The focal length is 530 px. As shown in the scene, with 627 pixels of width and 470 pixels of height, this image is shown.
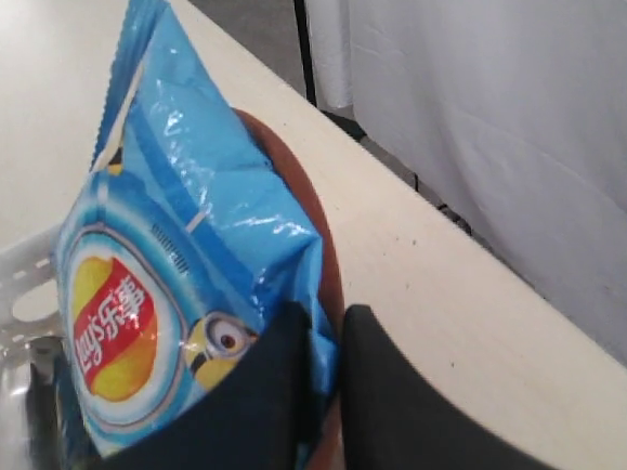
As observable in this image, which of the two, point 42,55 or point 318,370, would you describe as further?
point 42,55

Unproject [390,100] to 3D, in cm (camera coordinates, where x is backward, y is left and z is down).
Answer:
(-92.7, -13.5, -23.7)

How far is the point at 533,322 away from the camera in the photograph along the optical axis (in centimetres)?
26.1

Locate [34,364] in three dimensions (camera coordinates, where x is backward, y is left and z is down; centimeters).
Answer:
(-21.3, 11.0, 5.1)

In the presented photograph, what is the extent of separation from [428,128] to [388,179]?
59.3 cm

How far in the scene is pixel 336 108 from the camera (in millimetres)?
1105

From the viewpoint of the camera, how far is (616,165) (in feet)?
2.080

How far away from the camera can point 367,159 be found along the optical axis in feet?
1.096

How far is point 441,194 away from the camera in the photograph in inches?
37.53

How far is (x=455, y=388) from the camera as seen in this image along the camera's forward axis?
0.810ft

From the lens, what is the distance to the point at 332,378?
96 mm

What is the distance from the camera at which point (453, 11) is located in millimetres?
695

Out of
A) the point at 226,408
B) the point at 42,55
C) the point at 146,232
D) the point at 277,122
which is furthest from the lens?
the point at 42,55

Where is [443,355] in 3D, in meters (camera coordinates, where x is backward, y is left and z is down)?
(-0.256, -0.061, 0.057)

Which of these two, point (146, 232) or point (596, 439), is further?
point (596, 439)

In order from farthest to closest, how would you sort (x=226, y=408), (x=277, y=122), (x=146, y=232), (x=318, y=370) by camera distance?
(x=277, y=122) > (x=146, y=232) > (x=318, y=370) > (x=226, y=408)

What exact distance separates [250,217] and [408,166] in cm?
90.6

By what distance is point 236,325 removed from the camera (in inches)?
4.44

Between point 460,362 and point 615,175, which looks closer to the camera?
point 460,362

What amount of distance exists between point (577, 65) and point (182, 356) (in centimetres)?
62.5

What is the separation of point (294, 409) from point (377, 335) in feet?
0.102

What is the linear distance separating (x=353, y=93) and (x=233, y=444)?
1007 millimetres

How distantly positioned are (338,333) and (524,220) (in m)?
0.782
